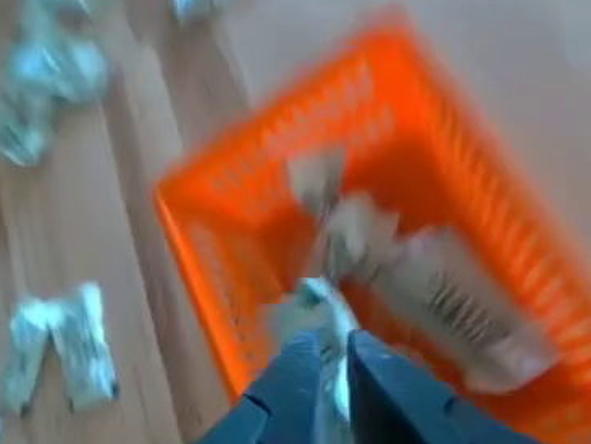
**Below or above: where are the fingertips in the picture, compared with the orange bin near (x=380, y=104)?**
The fingertips appear below the orange bin near (x=380, y=104) in the picture.

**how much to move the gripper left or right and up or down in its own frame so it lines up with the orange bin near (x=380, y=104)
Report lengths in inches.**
The gripper should go 1.0 in right and 1.6 in up.

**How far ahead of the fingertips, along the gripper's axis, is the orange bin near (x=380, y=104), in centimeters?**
12.1 cm from the fingertips.

